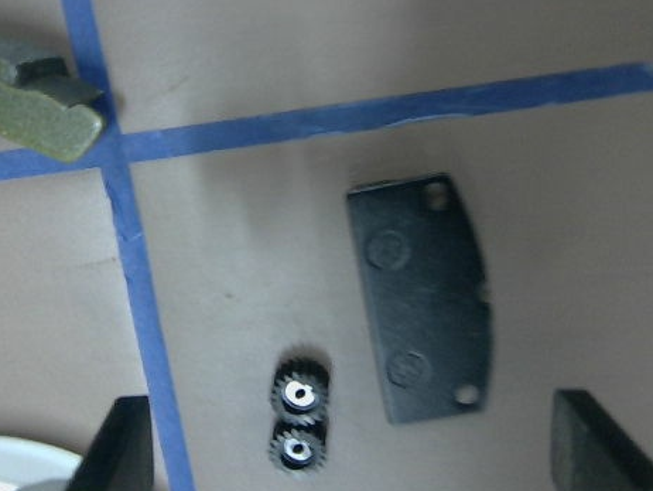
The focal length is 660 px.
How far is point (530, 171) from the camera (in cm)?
21.7
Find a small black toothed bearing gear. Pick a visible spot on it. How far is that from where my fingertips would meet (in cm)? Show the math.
Where the fingertips would meet: pixel (347, 406), depth ≈ 16.0 cm
Small black toothed bearing gear: pixel (300, 391), depth ≈ 23.8 cm
Forward = object depth − fingertip depth = 23.8 − 16.0 = 7.8 cm
Right of the fingertips ≈ -1.1 cm
Down from the fingertips ≈ 2.2 cm
Distance = √(forward² + right² + down²) = √(7.8² + (-1.1)² + 2.2²) = 8.2 cm
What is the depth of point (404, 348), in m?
0.226
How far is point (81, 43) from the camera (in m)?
0.214
